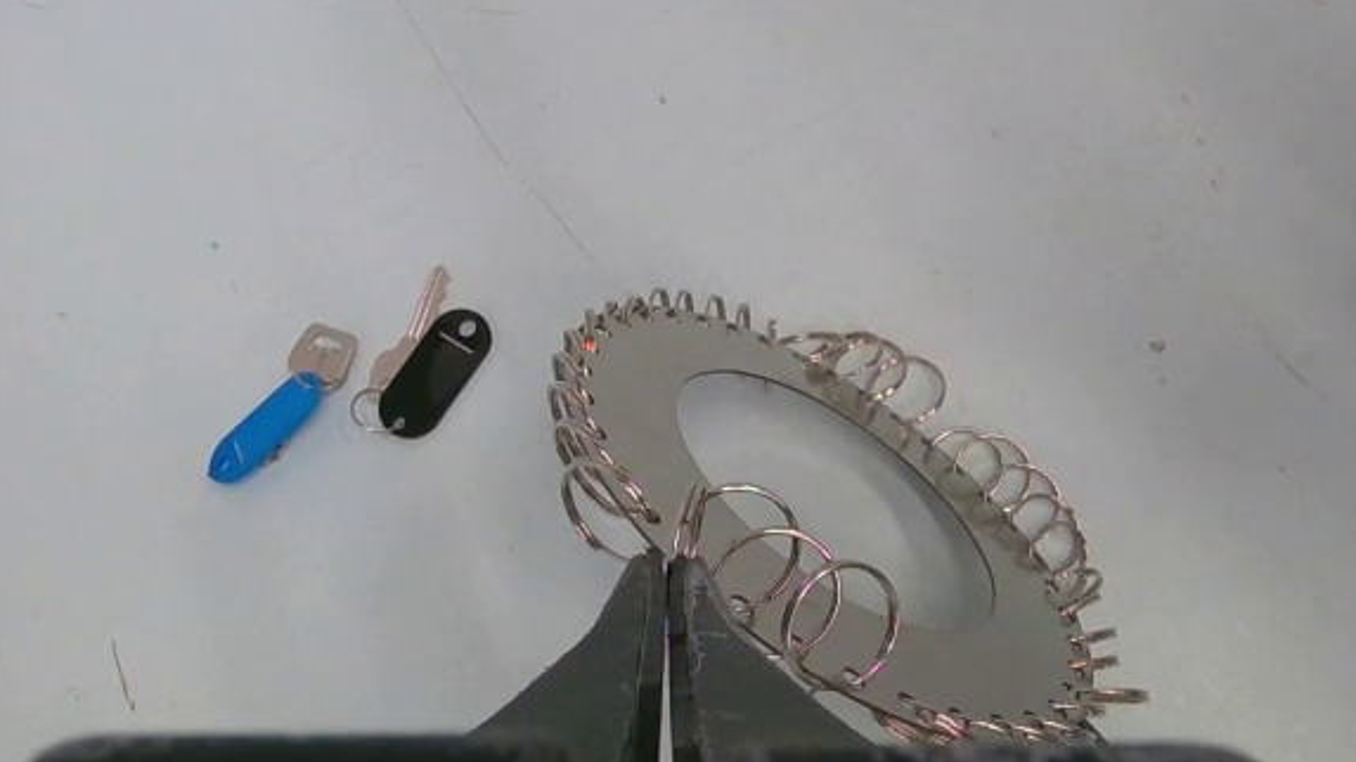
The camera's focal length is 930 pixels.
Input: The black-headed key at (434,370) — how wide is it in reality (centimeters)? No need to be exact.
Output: around 2 centimeters
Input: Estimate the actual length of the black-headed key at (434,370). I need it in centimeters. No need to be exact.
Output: around 5 centimeters
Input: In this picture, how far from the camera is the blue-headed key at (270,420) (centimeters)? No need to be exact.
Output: around 31 centimeters
